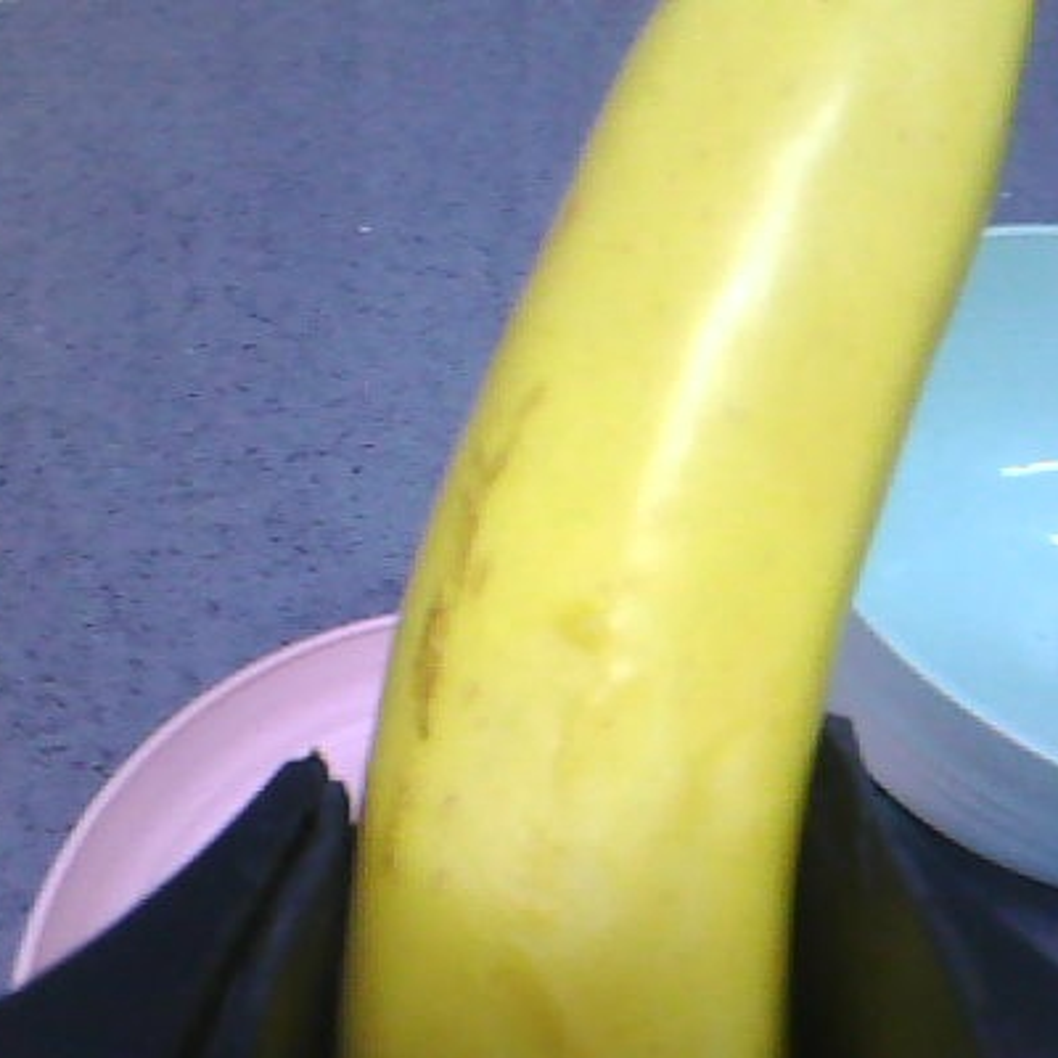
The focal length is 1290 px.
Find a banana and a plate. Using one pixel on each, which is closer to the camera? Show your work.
Banana: at (562, 1043), depth: about 9.7 cm
Plate: at (305, 699), depth: about 32.7 cm
Comparison: 9.7 < 32.7
Closer: banana
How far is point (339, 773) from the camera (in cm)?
32.7
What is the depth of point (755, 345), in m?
0.11
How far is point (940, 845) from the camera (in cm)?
34.3
